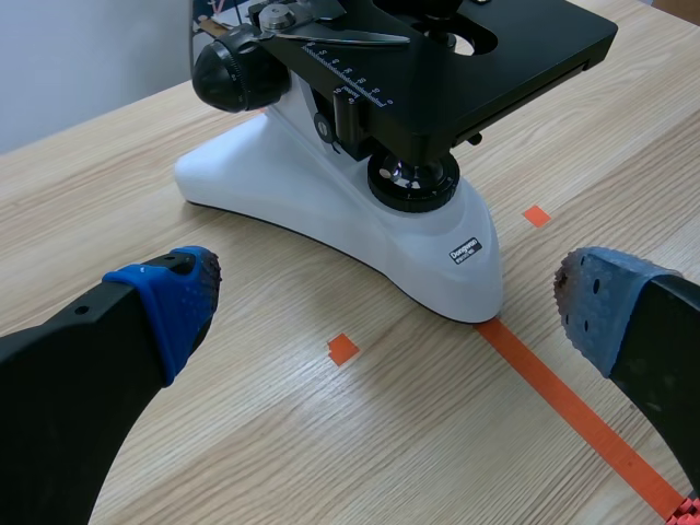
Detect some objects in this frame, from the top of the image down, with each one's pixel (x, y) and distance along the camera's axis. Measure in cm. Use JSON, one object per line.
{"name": "orange tape square", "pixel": [535, 214], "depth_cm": 38.9}
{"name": "orange tape strip", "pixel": [341, 349], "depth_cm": 32.1}
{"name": "orange tape strip", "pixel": [622, 458], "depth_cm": 27.7}

